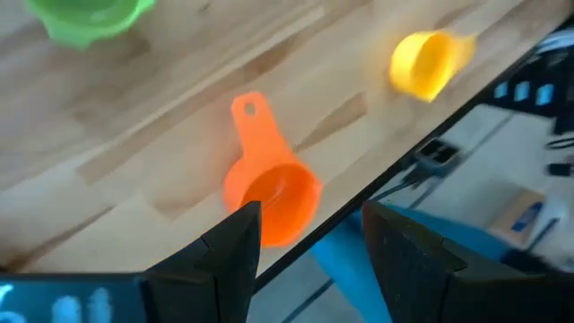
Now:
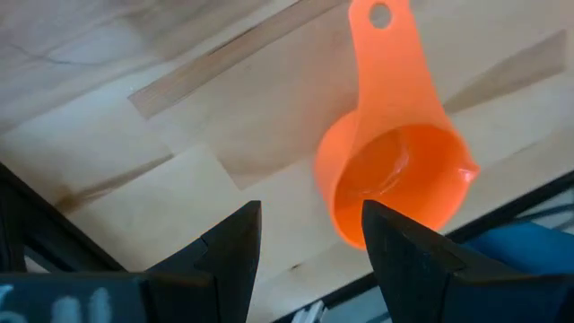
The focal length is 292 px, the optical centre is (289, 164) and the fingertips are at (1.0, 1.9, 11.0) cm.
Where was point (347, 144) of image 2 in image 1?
[243, 181]
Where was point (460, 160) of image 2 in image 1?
[311, 180]
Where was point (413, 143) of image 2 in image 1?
[282, 174]
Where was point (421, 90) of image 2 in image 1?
[278, 147]
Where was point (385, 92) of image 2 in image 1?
[259, 151]
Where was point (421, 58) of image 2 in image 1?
[276, 130]
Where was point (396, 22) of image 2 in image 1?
[260, 112]
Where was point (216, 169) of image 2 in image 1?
[148, 211]
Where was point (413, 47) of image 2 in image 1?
[271, 124]
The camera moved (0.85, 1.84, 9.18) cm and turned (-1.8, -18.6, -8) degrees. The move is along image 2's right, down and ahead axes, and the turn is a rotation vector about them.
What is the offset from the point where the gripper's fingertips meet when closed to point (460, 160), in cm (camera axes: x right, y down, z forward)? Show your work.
In image 1: (311, 180)
Lens distortion: small
Corrected for the turn = (311, 180) rotated by (1.8, 18.6, 8) degrees = (410, 182)
Parallax in x = 410 − 460 = -50 px
Pixels from centre = 410 − 289 = 121 px
Depth = (focal length × move right − pixels from centre × move ahead) / parallax = (292 × 0.85 − 121 × 9.18) / (-50) = (248.2 − 1110.78) / (-50) = -862.58 / (-50) = 17.3 cm
Right of the camera = (x − centre x) × depth / focal length = (460 − 289) × 17.3 / 292 = 10.1 cm
Down from the camera = (y − centre y) × depth / focal length = (160 − 164) × 17.3 / 292 = -0.2 cm
Offset = (right, down, depth) − fingertips = (10.1, -0.2, 17.3) − (1.0, 1.9, 11.0) = (9.1, -2.1, 6.3) cm
Would the fingertips close on that exact spot? no
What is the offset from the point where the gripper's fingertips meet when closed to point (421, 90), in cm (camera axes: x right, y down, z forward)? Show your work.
In image 1: (278, 147)
Lens distortion: small
Corrected for the turn = (278, 147) rotated by (1.8, 18.6, 8) degrees = (378, 142)
Parallax in y = 142 − 90 = 52 px
Pixels from centre = 142 − 164 = -22 px
Depth = (focal length × move down − pixels from centre × move ahead) / parallax = (292 × 1.84 − (-22) × 9.18) / 52 = (537.28 − (-201.96)) / 52 = 739.24 / 52 = 14.2 cm
Right of the camera = (x − centre x) × depth / focal length = (421 − 289) × 14.2 / 292 = 6.4 cm
Down from the camera = (y − centre y) × depth / focal length = (90 − 164) × 14.2 / 292 = -3.6 cm
Offset = (right, down, depth) − fingertips = (6.4, -3.6, 14.2) − (1.0, 1.9, 11.0) = (5.4, -5.5, 3.2) cm
Would the fingertips close on that exact spot? no
